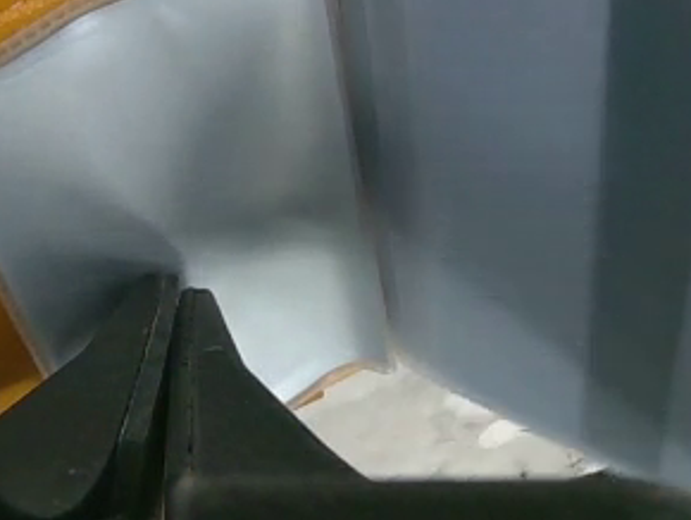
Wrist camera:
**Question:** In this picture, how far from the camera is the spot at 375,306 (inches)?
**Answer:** approximately 6.5 in

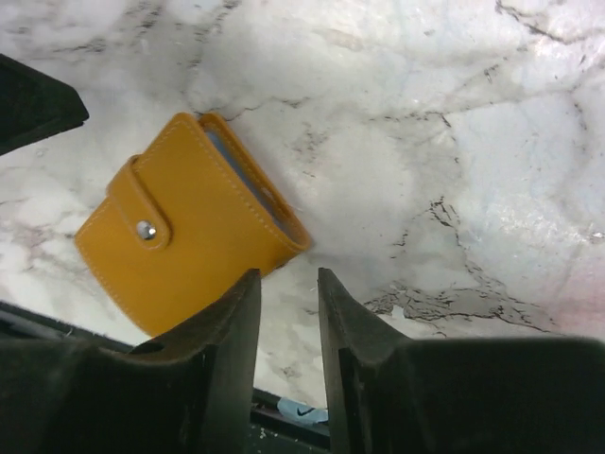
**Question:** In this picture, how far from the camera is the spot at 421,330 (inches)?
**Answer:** approximately 6.7 in

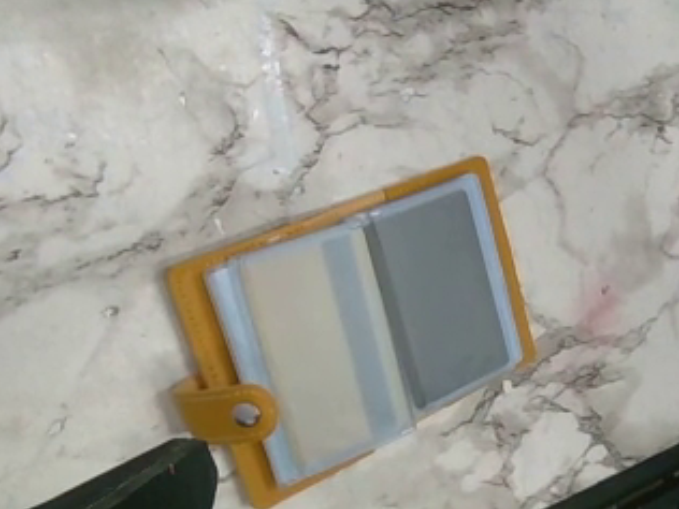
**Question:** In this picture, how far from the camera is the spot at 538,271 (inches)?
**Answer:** approximately 16.4 in

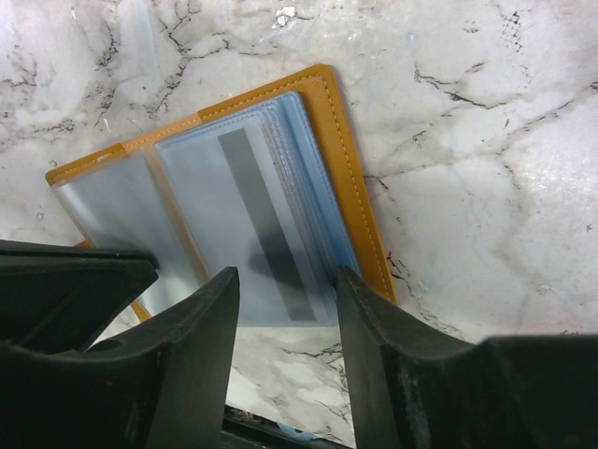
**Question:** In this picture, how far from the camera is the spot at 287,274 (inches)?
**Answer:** approximately 6.3 in

